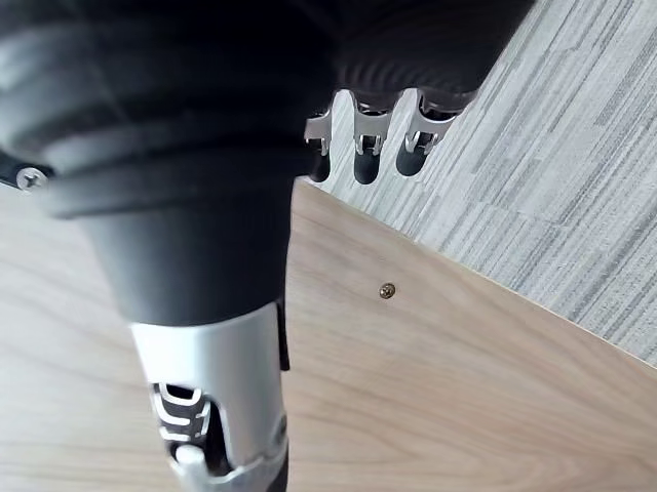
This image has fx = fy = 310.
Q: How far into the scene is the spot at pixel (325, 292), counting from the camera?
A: ~0.193 m
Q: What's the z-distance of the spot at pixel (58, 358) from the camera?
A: ~0.183 m
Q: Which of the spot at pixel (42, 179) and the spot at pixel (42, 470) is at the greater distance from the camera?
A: the spot at pixel (42, 470)
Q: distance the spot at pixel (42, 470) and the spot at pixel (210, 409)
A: ~0.232 m
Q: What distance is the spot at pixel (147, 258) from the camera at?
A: ~0.058 m
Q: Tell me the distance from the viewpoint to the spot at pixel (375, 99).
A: ~0.114 m
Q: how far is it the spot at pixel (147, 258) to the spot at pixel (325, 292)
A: ~0.141 m
